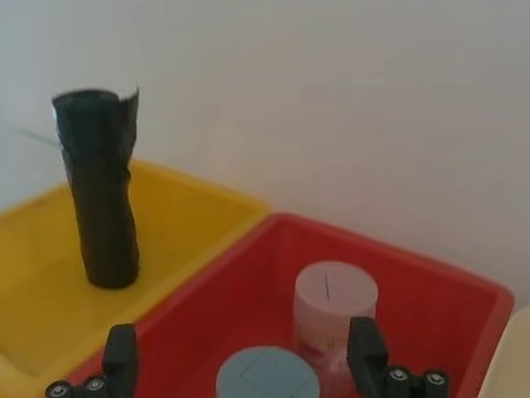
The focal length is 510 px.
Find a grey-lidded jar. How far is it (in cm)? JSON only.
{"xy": [269, 388], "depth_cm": 24.8}
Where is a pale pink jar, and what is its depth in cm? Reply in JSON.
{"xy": [335, 305], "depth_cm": 30.1}
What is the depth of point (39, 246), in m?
0.440
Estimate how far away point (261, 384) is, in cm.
25.0
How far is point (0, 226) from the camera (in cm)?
40.8
